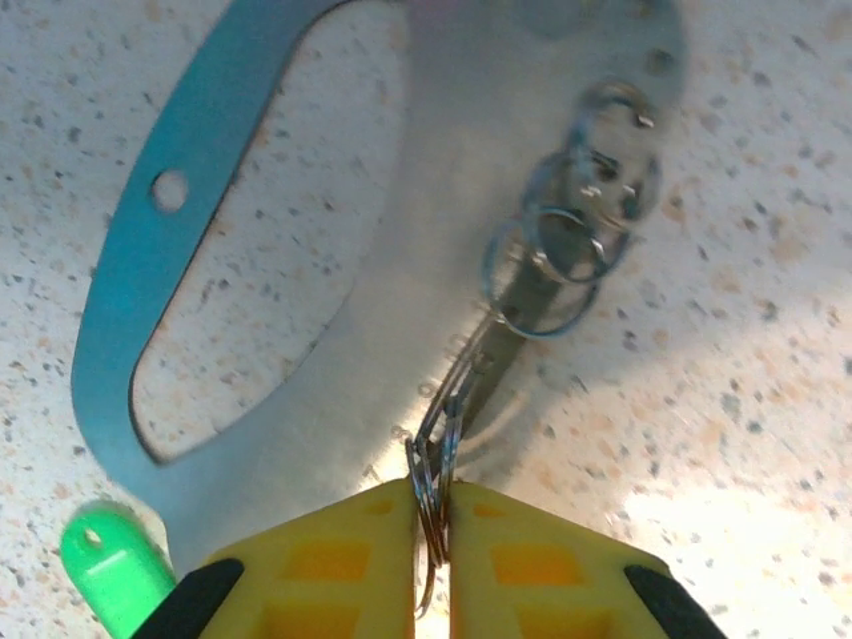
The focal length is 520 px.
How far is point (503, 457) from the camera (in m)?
0.102
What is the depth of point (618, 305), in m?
0.095
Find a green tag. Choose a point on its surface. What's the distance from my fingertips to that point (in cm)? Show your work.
Where the fingertips would meet: pixel (433, 509), depth: about 9.3 cm
Green tag: pixel (113, 565), depth: about 11.5 cm
Forward = object depth - fingertip depth = 11.5 - 9.3 = 2.2 cm
Right of the fingertips: about -7.1 cm
Down from the fingertips: about 2.1 cm
Total distance = sqrt(forward^2 + right^2 + down^2) = sqrt(2.2^2 + (-7.1)^2 + 2.1^2) = 7.7 cm
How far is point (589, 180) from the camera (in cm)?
9.2
